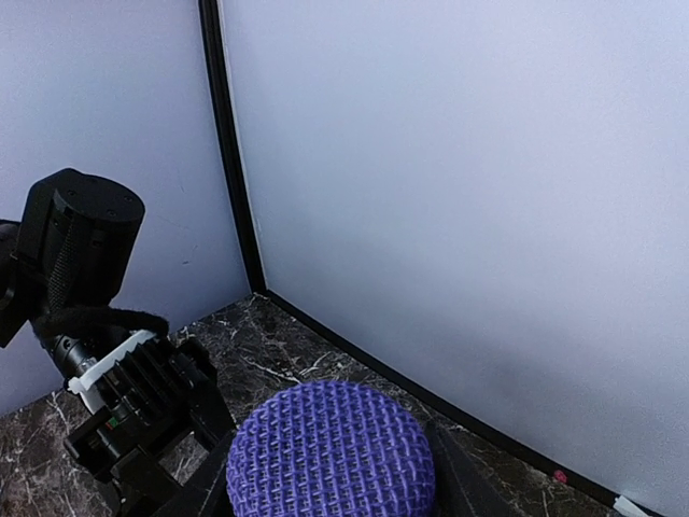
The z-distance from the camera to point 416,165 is 413 millimetres.
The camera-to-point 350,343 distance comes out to 668 millimetres.
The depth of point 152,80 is 588 millimetres.
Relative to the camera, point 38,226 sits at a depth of 164 millimetres.
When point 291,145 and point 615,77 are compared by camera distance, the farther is point 291,145.
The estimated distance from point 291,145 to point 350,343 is 364 millimetres.
